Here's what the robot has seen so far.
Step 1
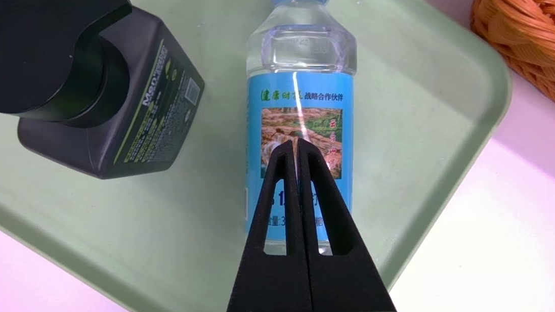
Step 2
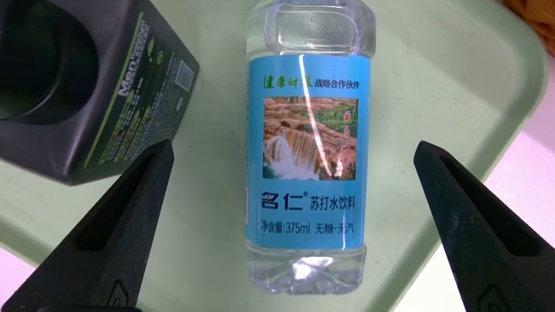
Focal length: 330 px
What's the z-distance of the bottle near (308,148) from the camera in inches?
5.4
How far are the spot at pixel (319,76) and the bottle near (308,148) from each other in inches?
1.2
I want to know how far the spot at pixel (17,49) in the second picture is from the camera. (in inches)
2.3
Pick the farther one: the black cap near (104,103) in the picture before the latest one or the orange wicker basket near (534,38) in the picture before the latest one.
orange wicker basket
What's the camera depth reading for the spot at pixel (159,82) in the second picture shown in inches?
5.1
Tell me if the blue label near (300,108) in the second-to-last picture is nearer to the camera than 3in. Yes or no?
no
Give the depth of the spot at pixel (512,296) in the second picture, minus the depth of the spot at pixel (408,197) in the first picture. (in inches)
-6.1
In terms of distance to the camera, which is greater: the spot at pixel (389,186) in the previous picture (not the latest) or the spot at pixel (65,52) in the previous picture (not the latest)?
spot at pixel (389,186) in the previous picture (not the latest)
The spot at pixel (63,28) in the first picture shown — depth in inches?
3.1
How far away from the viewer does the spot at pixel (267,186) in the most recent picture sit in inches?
5.5
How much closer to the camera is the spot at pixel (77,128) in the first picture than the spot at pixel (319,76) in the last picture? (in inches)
1.0
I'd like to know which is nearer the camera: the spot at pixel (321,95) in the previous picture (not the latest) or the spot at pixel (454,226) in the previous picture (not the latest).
spot at pixel (321,95) in the previous picture (not the latest)
